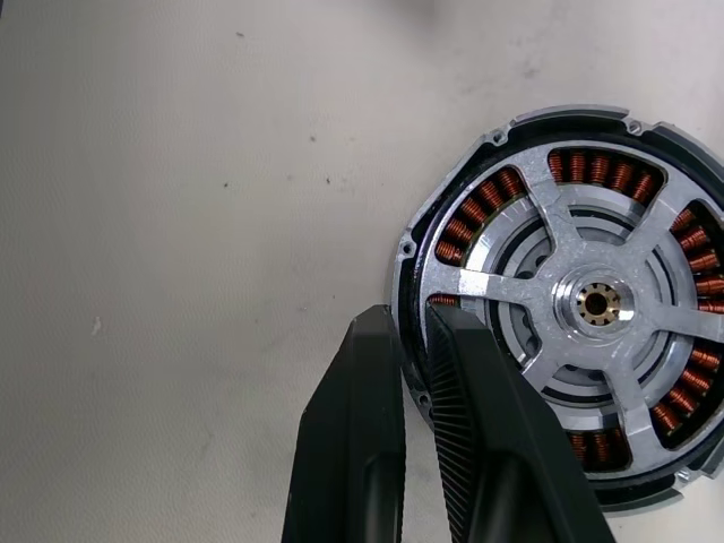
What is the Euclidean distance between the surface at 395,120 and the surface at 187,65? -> 5.6 cm
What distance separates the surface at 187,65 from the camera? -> 11.3 cm
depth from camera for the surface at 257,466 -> 11.0 cm
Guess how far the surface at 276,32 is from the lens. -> 11.9 cm
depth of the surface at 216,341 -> 10.9 cm
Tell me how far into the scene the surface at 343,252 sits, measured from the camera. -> 11.9 cm
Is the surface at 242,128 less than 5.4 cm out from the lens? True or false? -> false
